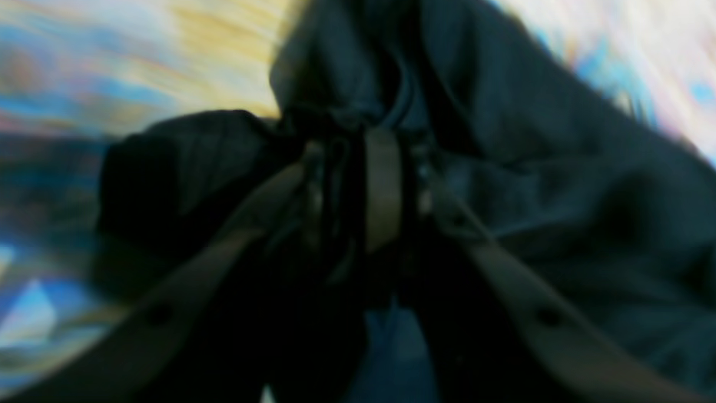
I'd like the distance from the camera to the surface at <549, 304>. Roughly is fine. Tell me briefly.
Looking through the camera, the surface at <549, 304> is about 7 centimetres away.
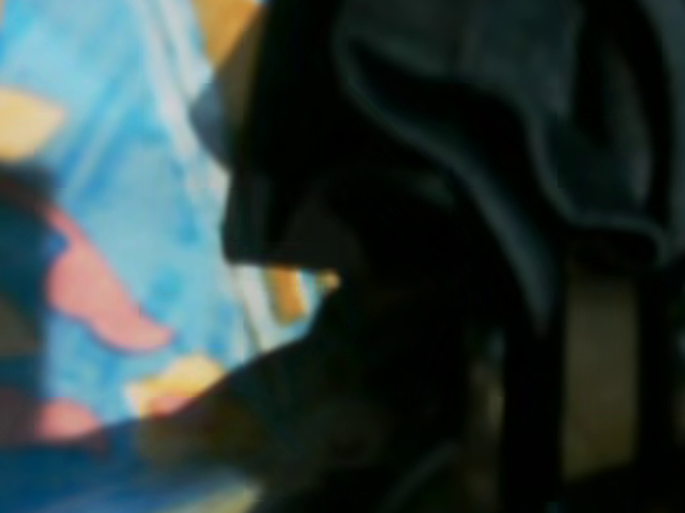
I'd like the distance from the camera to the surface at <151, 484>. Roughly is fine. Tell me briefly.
Looking through the camera, the surface at <151, 484> is about 10 centimetres away.
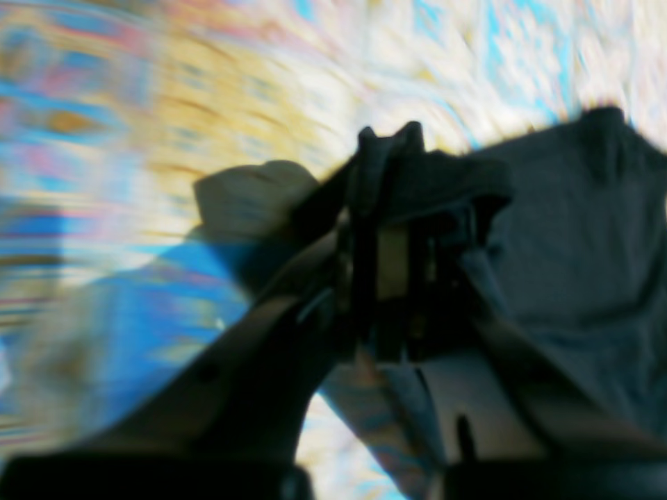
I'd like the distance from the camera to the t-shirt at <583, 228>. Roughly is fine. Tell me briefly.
Looking through the camera, the t-shirt at <583, 228> is about 24 centimetres away.
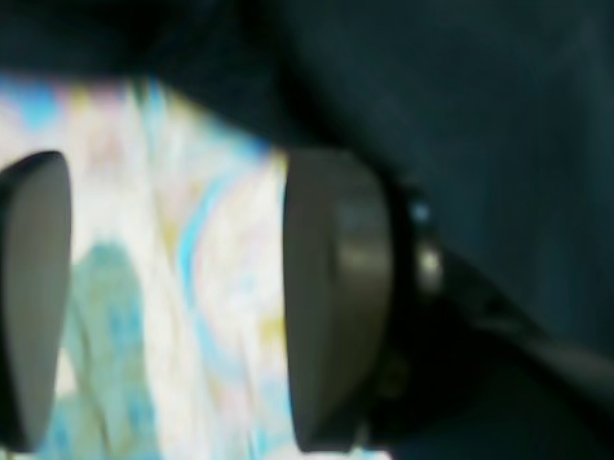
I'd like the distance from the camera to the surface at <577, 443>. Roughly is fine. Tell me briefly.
Looking through the camera, the surface at <577, 443> is about 7 centimetres away.
